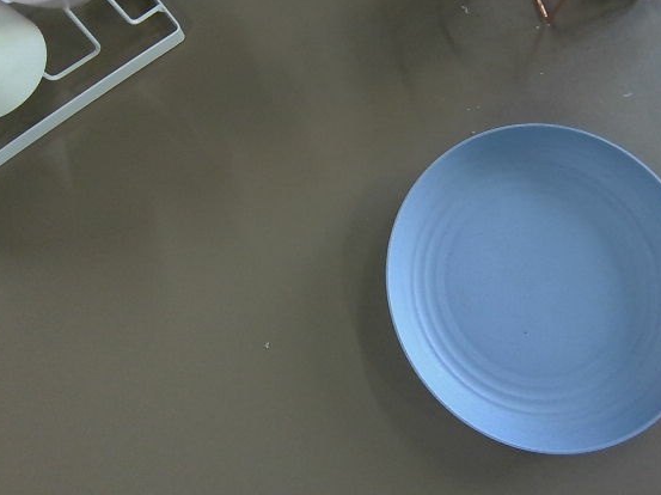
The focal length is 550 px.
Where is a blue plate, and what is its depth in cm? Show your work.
Position in the image: (548, 274)
Endpoints: (548, 126), (548, 452)
Size in the image = 452 - 126 = 326 px
Actual size: about 22.5 cm
Depth = focal length * actual size / size in the image = 550 * 22.5 / 326 = 38.0 cm
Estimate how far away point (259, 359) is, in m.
0.38
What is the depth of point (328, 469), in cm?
36.9
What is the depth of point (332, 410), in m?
0.38
